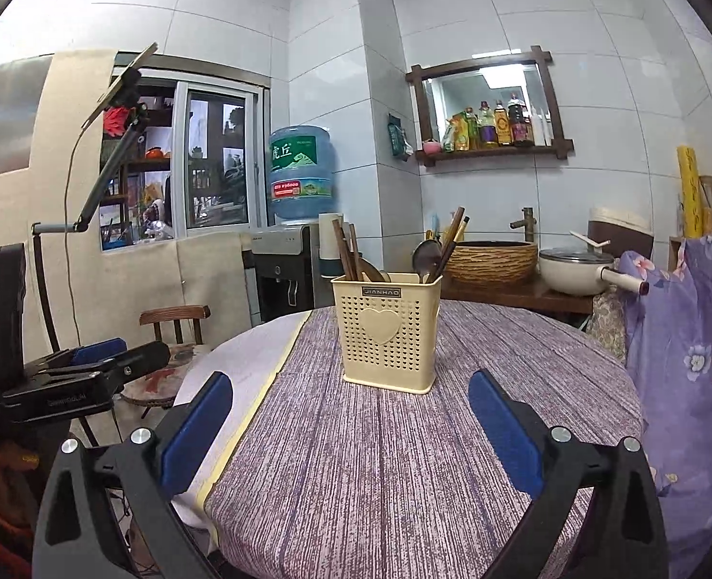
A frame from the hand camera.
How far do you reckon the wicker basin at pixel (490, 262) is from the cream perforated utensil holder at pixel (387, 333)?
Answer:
Estimated: 0.666 metres.
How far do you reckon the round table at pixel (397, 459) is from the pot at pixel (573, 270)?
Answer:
Estimated: 0.773 metres.
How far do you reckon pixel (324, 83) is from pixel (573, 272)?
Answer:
Estimated: 1.289 metres.
